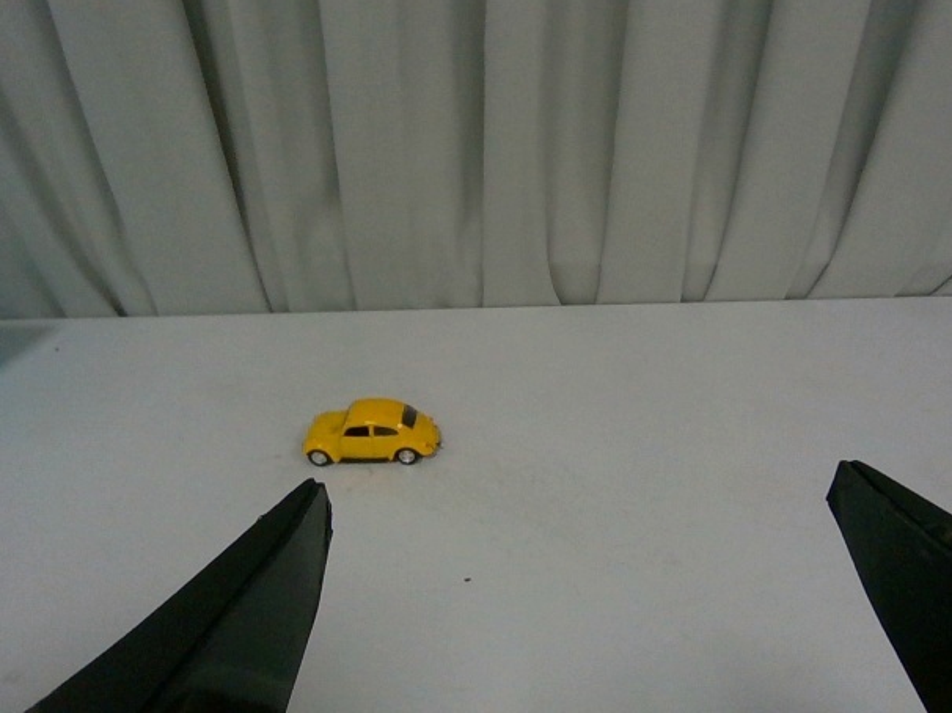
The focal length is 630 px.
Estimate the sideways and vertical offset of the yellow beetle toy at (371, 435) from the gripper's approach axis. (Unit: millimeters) left 106 millimeters, then down 220 millimeters
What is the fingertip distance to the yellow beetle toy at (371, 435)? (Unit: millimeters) about 379 millimeters
